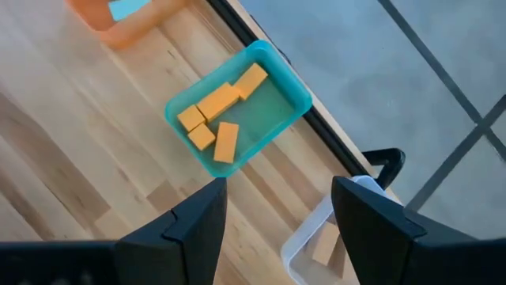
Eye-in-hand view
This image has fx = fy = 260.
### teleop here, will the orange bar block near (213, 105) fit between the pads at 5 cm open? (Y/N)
Y

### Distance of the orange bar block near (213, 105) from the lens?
38.8 cm

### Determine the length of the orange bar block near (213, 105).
6.4 cm

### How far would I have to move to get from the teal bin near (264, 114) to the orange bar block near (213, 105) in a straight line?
9.0 cm

